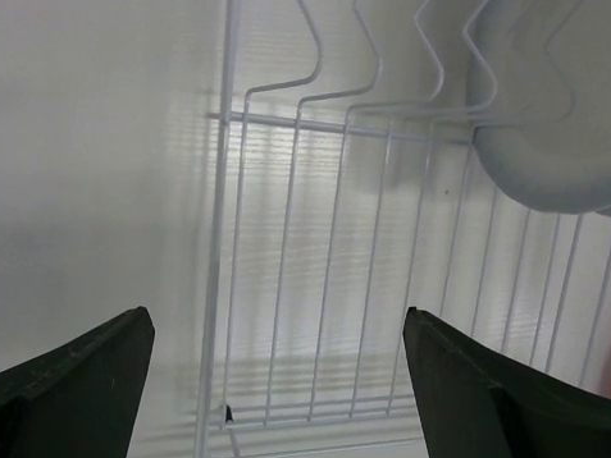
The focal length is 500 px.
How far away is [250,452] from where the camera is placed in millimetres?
342

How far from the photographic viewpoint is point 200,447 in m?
0.326

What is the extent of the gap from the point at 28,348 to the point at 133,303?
0.209ft

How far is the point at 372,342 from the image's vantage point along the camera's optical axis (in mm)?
361

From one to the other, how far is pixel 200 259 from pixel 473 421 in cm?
24.0

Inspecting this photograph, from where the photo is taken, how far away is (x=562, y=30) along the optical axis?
0.907 feet

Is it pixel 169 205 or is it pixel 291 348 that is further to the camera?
pixel 291 348

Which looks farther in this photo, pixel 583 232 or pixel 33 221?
pixel 583 232

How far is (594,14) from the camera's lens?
25.7 centimetres

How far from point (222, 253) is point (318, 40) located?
0.142 m

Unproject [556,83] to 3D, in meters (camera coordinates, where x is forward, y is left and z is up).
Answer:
(0.278, -0.137, 0.079)

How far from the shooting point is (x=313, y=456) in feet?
1.181

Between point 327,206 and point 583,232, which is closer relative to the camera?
point 327,206

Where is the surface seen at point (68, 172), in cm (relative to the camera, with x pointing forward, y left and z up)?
(27.6, 13.1, 3.1)

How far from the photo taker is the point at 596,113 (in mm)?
251

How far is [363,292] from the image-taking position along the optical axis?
351mm

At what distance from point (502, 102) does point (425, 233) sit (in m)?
0.100

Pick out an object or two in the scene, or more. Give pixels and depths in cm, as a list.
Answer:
- dish rack [218,269]: 30.9 cm
- pale plate [582,115]: 26.1 cm
